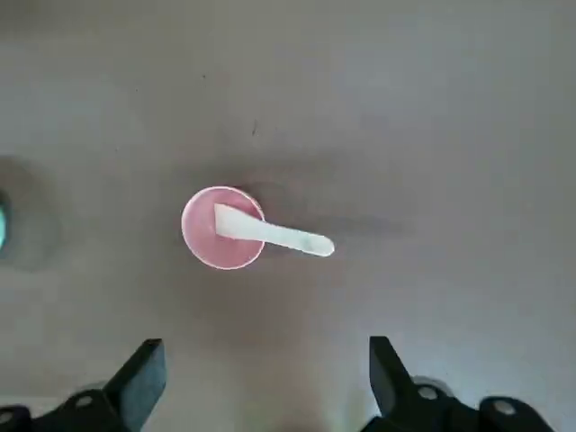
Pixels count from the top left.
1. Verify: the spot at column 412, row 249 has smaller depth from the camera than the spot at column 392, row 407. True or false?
false
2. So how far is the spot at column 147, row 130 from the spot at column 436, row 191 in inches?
16.6 in
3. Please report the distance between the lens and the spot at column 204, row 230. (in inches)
20.1 in
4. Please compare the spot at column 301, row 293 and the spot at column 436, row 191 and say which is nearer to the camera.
the spot at column 436, row 191
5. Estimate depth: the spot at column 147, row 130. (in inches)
20.2 in
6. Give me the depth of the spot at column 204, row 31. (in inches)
18.2 in
